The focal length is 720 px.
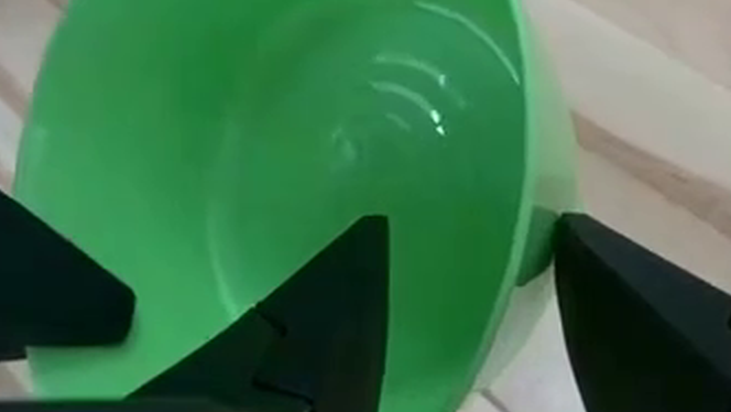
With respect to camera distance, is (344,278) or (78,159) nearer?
(344,278)

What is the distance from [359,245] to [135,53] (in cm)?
10.0

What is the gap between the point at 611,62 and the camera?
1.061 ft

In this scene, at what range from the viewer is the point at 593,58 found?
327 mm

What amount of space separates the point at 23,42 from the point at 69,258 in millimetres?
385

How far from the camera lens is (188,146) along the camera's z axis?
7.01 inches

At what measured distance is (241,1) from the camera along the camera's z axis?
165 mm

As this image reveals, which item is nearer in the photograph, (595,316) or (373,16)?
(595,316)

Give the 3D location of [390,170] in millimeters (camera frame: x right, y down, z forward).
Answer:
(6, -8, 157)

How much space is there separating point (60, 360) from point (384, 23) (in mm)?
99

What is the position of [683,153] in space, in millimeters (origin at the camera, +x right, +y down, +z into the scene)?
(141, -23, 307)

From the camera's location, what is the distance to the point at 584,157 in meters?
0.325

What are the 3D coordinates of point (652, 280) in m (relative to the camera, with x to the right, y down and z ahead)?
(0.033, 0.008, 0.081)

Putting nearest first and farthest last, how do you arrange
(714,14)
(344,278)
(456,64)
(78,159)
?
(344,278) < (456,64) < (78,159) < (714,14)

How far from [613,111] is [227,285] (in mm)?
216

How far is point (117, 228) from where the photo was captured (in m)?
0.172

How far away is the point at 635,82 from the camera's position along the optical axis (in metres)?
0.318

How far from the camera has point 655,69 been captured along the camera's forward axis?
0.315 metres

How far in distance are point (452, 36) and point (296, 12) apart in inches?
1.56

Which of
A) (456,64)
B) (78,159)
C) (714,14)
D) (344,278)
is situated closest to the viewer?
(344,278)

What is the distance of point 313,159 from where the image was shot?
168 millimetres

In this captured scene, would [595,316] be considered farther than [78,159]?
No
